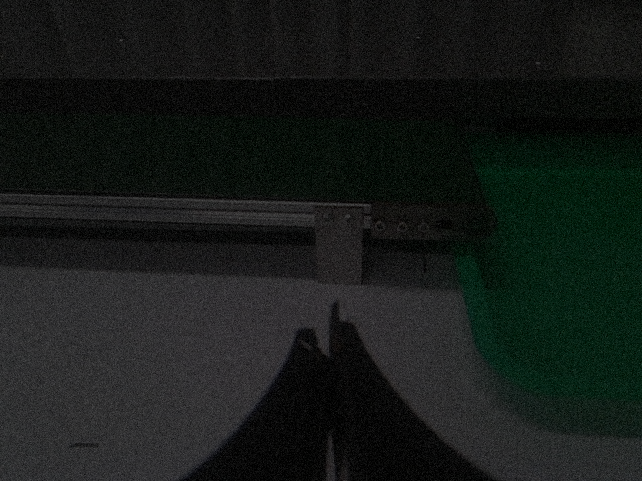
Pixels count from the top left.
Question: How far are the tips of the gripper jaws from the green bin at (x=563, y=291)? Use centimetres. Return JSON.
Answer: {"result_cm": 29.3}

